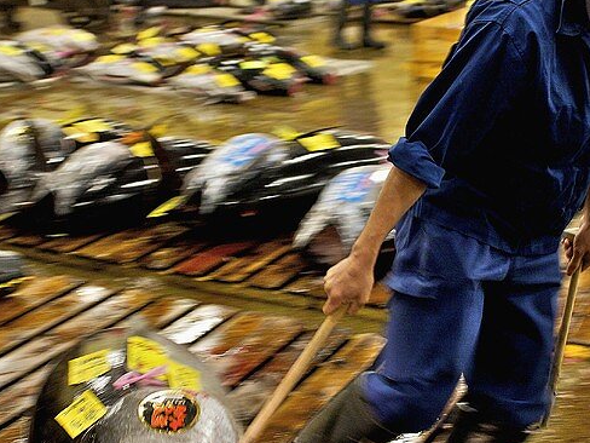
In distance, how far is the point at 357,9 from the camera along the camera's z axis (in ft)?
38.4

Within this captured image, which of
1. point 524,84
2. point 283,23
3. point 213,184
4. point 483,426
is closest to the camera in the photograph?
point 524,84

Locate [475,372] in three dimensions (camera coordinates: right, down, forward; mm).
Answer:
(389, 324, 2109)

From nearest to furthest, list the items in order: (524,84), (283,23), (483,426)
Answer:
(524,84) < (483,426) < (283,23)

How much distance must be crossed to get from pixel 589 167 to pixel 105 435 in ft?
3.83

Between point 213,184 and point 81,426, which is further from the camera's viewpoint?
point 213,184

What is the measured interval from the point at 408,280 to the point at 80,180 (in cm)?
287

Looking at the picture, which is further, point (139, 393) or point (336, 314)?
point (139, 393)

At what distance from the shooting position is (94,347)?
2503 millimetres

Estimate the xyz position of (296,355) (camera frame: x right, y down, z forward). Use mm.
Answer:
(7, 476, 3498)

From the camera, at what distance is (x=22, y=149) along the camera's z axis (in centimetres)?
470

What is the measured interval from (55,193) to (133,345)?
7.20 feet

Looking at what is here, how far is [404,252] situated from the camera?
2.00 metres

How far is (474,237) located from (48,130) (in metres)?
3.29

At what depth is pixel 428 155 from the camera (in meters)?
1.79

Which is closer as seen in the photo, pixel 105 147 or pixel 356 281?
pixel 356 281

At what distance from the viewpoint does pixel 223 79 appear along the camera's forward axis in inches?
300

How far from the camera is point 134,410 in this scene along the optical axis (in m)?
2.20

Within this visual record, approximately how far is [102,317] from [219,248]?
0.90 m

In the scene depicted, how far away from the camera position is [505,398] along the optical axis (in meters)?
2.08

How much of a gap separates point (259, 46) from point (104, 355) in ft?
20.0

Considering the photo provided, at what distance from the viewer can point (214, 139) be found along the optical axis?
6455 millimetres

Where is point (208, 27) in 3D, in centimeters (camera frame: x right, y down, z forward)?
(-89, -199, 1019)
